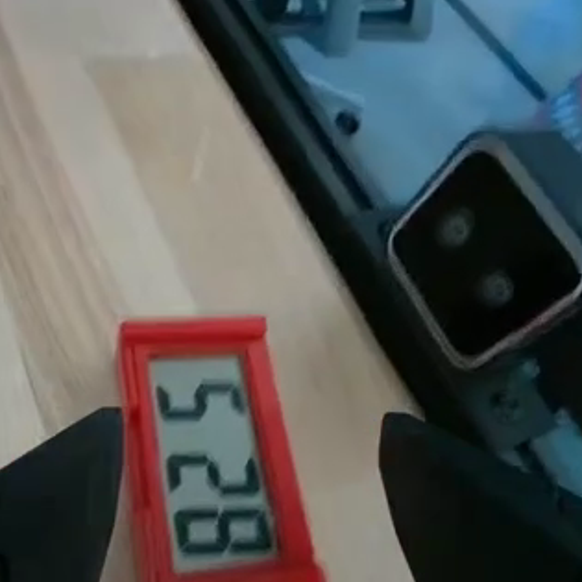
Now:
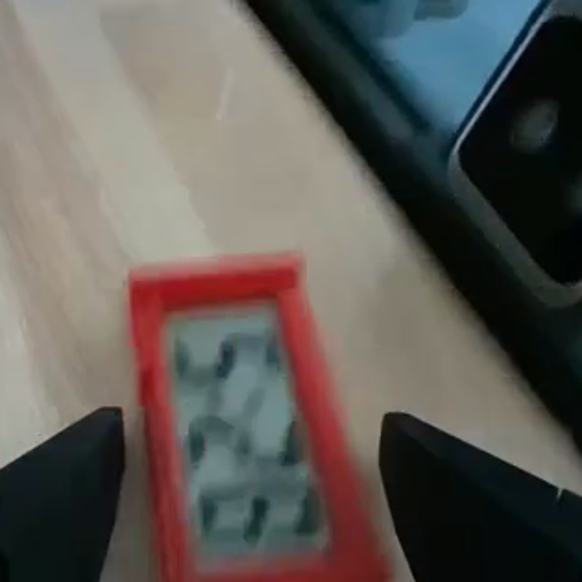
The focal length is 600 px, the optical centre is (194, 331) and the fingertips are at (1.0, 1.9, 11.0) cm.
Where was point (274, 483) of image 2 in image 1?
[236, 505]
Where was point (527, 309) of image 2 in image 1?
[436, 369]
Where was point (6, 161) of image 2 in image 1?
[6, 203]
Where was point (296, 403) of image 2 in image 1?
[256, 442]
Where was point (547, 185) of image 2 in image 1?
[459, 276]
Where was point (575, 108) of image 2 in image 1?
[486, 223]
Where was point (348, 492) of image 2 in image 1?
[294, 515]
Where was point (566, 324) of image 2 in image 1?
[464, 382]
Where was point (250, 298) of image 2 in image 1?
[222, 350]
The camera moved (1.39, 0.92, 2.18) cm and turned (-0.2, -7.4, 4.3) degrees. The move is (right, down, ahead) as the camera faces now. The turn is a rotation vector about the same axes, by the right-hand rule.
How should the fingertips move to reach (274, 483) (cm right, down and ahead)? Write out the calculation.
Match in image 1: (236, 505)
Lens distortion: small
Corrected for the turn = (236, 505) rotated by (0.2, 7.4, -4.3) degrees = (328, 499)
Shift in x = 328 - 274 = 54 px
Pixels from centre = 328 - 194 = 134 px
Depth = (focal length × move right - pixels from centre × move ahead) / shift = (600 × 1.39 - 134 × 2.18) / 54 = (834 - 292.12) / 54 = 541.88 / 54 = 10.0 cm
Right of the camera = (x - centre x) × depth / focal length = (274 - 194) × 10.0 / 600 = 1.3 cm
Down from the camera = (y - centre y) × depth / focal length = (483 - 331) × 10.0 / 600 = 2.5 cm
Offset = (right, down, depth) - fingertips = (1.3, 2.5, 10.0) - (1.0, 1.9, 11.0) = (0.3, 0.6, -1.0) cm
If I closed now, would that point be between the fingertips? yes
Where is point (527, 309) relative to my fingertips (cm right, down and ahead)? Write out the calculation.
Match in image 1: (436, 369)
Lens distortion: small
Corrected for the turn = (436, 369) rotated by (0.2, 7.4, -4.3) degrees = (534, 347)
Shift in y = 347 - 309 = 38 px
Pixels from centre = 347 - 331 = 16 px
Depth = (focal length × move down - pixels from centre × move ahead) / shift = (600 × 0.92 - 16 × 2.18) / 38 = (552 - 34.88) / 38 = 517.12 / 38 = 13.6 cm
Right of the camera = (x - centre x) × depth / focal length = (527 - 194) × 13.6 / 600 = 7.5 cm
Down from the camera = (y - centre y) × depth / focal length = (309 - 331) × 13.6 / 600 = -0.5 cm
Offset = (right, down, depth) - fingertips = (7.5, -0.5, 13.6) - (1.0, 1.9, 11.0) = (6.5, -2.4, 2.6) cm
If I closed now, would that point be between the fingertips? no
